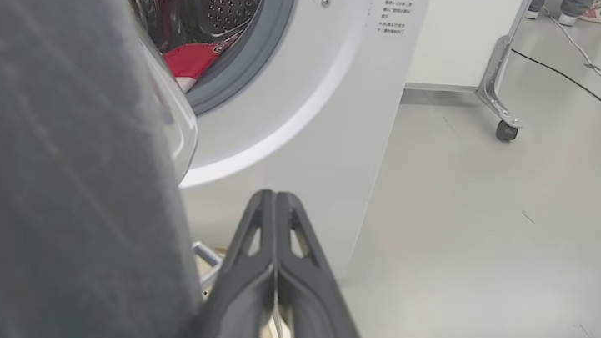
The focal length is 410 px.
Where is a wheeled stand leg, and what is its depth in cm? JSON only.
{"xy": [509, 123], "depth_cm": 109.0}
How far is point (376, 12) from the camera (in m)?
0.376
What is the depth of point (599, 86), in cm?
150.3
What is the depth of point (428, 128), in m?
1.126
